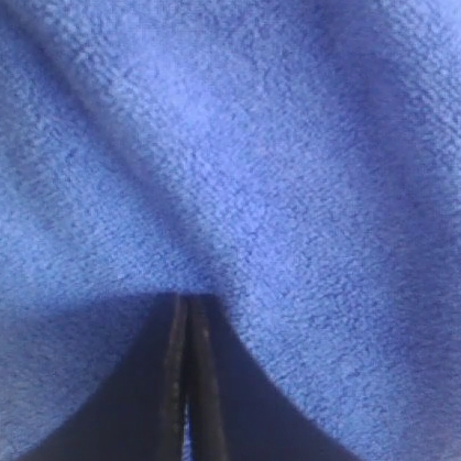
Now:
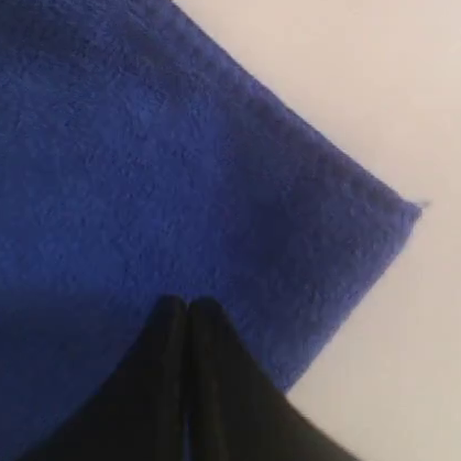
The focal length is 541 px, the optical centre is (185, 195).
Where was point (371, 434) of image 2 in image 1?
out of view
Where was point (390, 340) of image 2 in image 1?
out of view
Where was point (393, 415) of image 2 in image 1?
out of view
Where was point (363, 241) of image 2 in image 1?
out of view
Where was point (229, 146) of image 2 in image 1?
out of view
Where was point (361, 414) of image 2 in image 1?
out of view
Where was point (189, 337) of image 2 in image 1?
on the gripper
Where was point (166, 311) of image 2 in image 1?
on the gripper
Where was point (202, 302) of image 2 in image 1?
on the gripper
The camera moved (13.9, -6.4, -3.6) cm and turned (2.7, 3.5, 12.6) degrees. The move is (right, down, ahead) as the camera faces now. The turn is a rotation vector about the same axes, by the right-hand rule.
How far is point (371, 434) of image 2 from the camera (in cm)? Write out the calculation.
Match in image 1: out of view, so can't triangulate
Estimated depth: about 16.2 cm
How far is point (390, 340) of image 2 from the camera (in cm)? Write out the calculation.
Match in image 1: out of view, so can't triangulate
Estimated depth: about 16.0 cm
